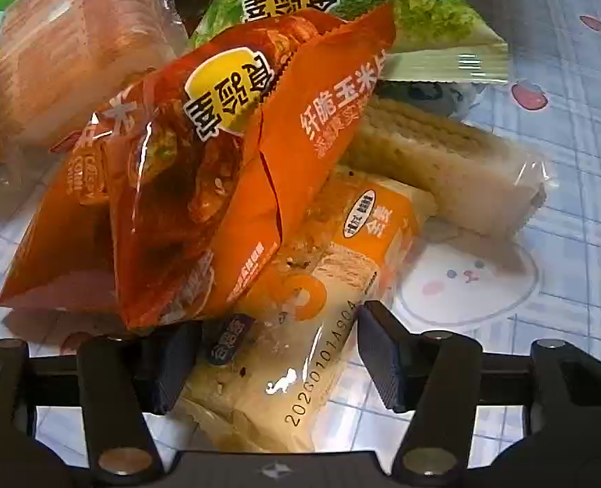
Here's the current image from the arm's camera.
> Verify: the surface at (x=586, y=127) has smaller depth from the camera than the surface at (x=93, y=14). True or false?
false
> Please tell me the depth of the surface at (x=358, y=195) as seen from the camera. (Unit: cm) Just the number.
17.8
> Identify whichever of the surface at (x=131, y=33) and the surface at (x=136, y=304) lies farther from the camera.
surface at (x=131, y=33)
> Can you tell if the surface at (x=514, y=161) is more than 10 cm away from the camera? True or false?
true
